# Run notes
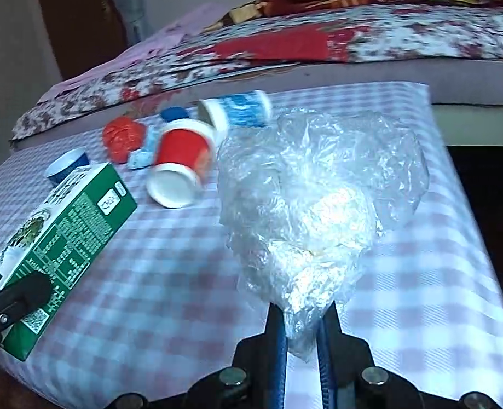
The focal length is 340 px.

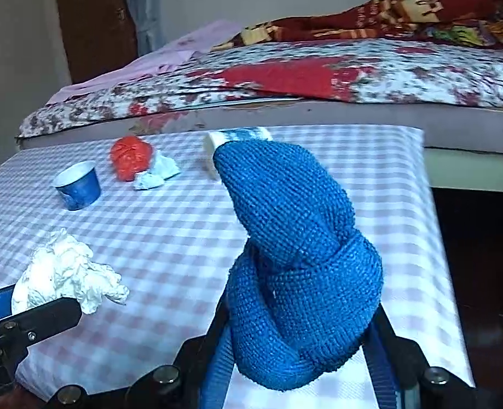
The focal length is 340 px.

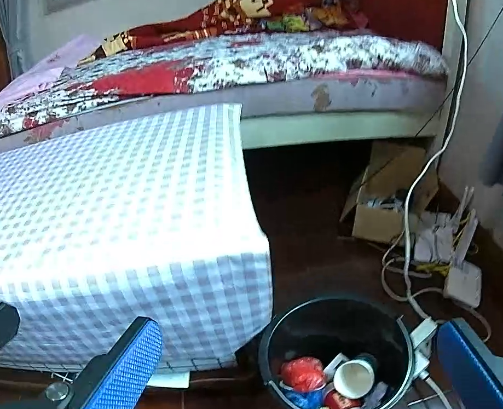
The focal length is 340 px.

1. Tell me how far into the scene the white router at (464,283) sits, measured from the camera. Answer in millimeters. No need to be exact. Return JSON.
{"result_mm": 754}
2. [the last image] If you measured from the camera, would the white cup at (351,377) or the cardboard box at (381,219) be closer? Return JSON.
{"result": "white cup"}
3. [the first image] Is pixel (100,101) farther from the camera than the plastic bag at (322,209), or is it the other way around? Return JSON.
{"result": "pixel (100,101)"}
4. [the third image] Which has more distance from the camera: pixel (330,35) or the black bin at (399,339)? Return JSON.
{"result": "pixel (330,35)"}
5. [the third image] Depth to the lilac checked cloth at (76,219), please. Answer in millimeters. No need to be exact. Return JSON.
{"result_mm": 474}
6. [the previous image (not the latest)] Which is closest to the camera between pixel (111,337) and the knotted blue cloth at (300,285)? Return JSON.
{"result": "knotted blue cloth at (300,285)"}
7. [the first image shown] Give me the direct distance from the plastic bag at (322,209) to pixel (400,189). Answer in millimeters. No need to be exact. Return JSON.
{"result_mm": 29}
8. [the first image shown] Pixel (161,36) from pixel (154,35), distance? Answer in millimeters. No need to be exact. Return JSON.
{"result_mm": 122}
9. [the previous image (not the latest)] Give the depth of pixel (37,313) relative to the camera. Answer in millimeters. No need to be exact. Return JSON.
{"result_mm": 148}
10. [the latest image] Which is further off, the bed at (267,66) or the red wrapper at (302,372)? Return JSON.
{"result": "bed"}
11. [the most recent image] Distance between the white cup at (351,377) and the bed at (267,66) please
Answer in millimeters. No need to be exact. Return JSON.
{"result_mm": 774}
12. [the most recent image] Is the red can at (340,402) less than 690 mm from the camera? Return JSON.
{"result": true}
